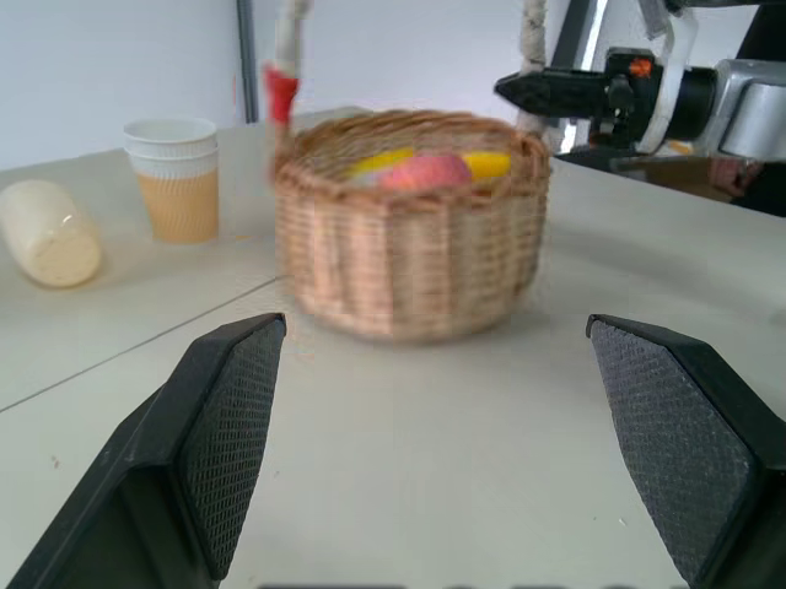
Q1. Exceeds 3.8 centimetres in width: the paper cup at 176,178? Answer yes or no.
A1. yes

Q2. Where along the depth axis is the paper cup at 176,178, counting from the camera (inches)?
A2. The depth is 15.2 inches.

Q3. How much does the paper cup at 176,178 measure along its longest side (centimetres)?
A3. 10.6 centimetres.

